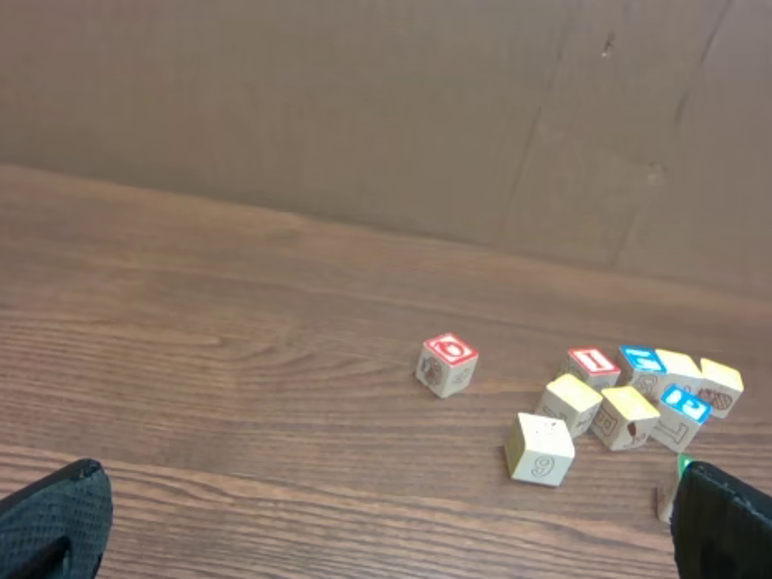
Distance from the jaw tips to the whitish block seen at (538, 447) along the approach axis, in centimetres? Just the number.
17.4
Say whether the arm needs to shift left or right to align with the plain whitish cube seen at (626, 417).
right
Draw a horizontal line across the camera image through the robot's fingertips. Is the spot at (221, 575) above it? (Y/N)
N
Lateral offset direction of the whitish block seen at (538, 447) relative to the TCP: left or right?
right
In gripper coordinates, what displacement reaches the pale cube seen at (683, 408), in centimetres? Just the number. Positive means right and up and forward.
20.9, -16.0, 23.2
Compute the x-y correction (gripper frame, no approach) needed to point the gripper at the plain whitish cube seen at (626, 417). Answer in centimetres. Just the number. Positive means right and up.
16.1, -15.3
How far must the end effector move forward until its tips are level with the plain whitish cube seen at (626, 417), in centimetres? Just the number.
21.4
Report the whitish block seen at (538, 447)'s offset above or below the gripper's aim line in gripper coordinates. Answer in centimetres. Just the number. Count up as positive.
-14.3
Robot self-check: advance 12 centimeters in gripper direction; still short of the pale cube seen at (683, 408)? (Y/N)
Y
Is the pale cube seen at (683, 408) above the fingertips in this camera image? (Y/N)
Y
